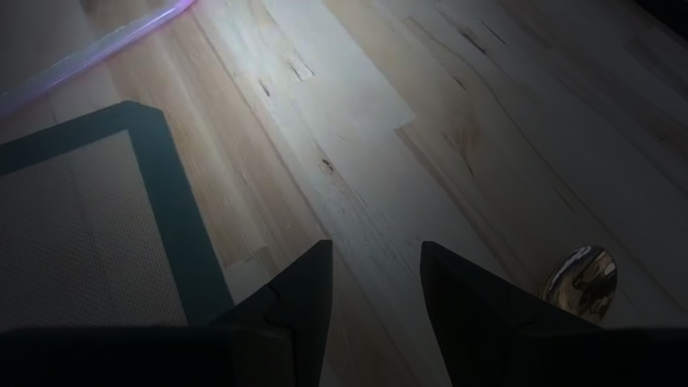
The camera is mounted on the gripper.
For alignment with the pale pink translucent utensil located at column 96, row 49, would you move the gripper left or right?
left
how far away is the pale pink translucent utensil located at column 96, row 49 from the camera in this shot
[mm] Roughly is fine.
260
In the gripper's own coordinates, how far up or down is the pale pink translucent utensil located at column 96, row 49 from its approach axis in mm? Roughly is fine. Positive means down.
-67
